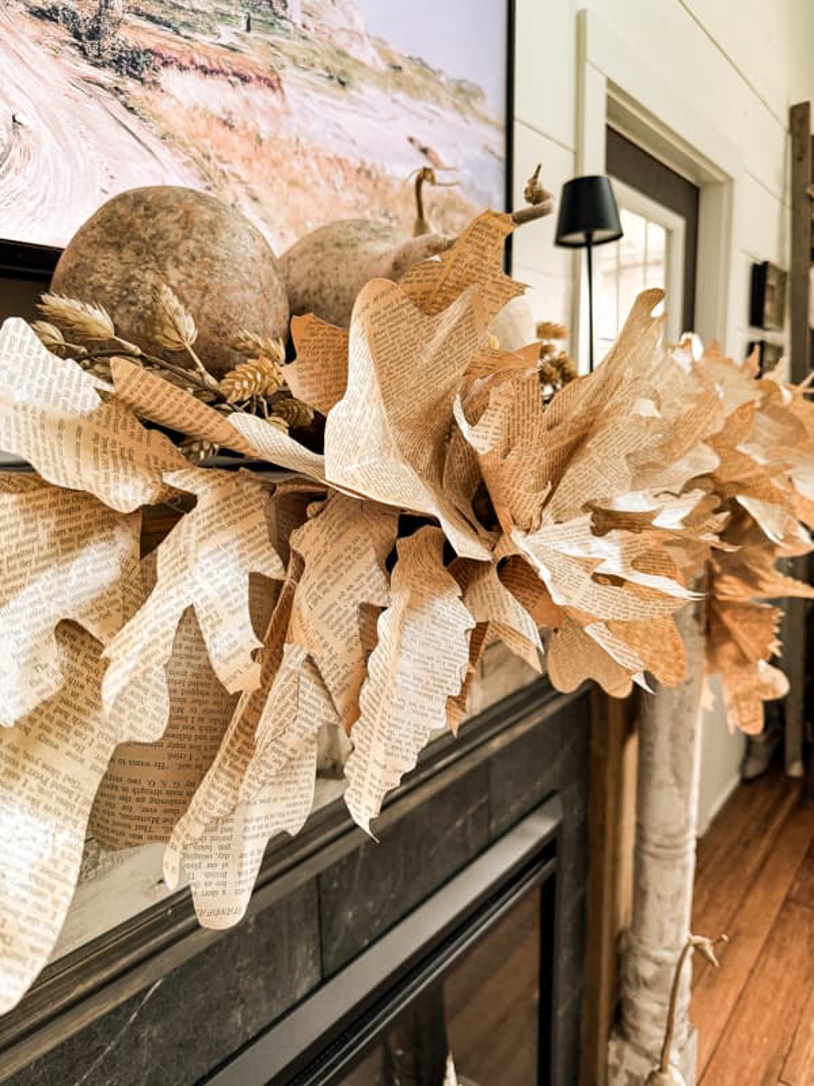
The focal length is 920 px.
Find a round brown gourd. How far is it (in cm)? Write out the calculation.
Pixel: (179, 261)
Opposite edges: (73, 236), (288, 307)
Span in the image = √((288 − 73)² + (307 − 236)²) = 226 px
Actual span ≈ 16.0 cm
Depth = focal length × actual span ÷ span in the image = 920 × 16.0 ÷ 226 = 65.1 cm
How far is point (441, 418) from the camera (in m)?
0.679
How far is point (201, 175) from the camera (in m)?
0.948
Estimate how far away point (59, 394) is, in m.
0.532
